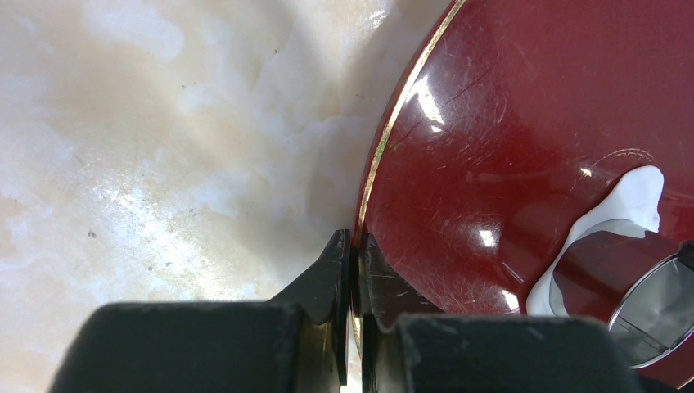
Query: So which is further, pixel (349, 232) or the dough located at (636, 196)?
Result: the dough located at (636, 196)
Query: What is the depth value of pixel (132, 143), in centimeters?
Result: around 11.5 cm
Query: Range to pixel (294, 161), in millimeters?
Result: around 133 mm
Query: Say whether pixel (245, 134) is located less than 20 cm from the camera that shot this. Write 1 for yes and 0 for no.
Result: 1
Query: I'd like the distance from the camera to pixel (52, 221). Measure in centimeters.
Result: around 11.7 cm
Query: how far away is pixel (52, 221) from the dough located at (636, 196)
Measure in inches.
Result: around 9.9 in
